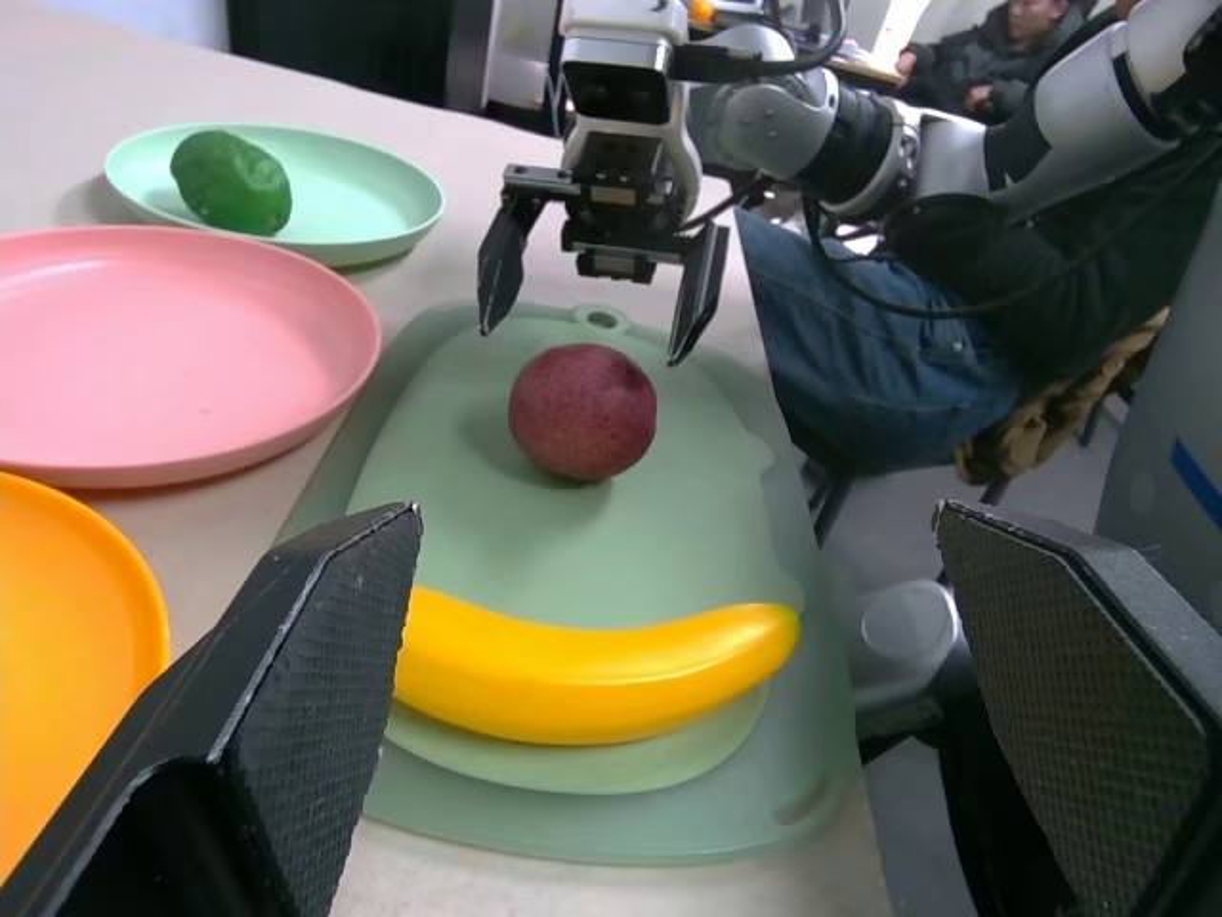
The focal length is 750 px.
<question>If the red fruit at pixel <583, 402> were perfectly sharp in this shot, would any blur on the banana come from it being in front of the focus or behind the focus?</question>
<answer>In front of the focus</answer>
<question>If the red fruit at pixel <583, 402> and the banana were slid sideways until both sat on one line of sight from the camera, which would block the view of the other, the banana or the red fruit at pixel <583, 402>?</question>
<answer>The banana</answer>
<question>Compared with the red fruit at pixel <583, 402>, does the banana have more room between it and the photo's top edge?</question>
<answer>Yes</answer>
